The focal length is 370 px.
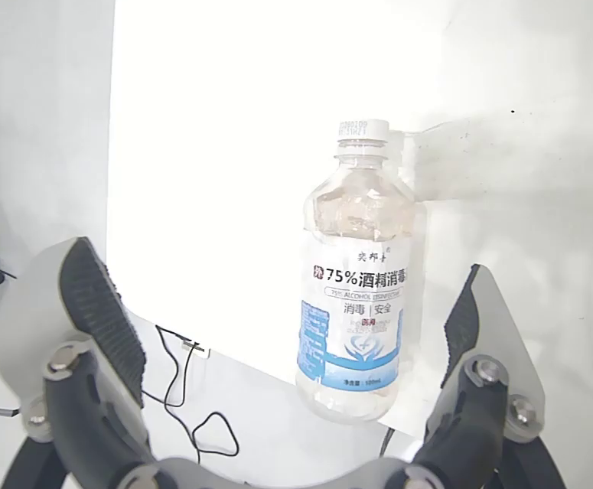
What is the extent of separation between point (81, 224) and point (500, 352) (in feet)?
4.622

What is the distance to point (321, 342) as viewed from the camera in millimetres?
216

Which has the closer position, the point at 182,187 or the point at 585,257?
the point at 585,257

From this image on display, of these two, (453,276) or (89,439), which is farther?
(453,276)

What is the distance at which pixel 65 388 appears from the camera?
0.247 ft

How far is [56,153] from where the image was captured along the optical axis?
4.058 ft

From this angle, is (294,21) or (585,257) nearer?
(585,257)

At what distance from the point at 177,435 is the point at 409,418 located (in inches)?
48.89

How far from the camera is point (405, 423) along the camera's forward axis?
0.267 m

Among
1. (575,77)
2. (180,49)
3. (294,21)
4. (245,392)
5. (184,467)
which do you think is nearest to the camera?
(184,467)

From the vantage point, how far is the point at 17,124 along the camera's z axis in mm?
1291

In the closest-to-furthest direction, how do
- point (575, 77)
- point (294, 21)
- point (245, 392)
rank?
point (575, 77) → point (294, 21) → point (245, 392)

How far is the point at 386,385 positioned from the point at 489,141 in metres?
0.157

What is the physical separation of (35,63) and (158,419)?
52.01 inches

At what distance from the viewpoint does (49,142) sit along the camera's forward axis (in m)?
1.241

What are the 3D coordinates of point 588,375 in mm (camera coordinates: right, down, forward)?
(176, 79, 214)

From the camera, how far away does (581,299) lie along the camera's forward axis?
211 millimetres

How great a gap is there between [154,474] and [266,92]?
255mm

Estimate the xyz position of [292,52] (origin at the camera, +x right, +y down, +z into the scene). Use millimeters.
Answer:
(-3, -133, 254)

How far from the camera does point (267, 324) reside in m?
0.303

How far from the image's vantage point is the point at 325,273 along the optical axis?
0.208 m

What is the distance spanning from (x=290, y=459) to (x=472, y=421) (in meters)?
1.190

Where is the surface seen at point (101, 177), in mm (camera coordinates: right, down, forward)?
(-637, -220, 1170)
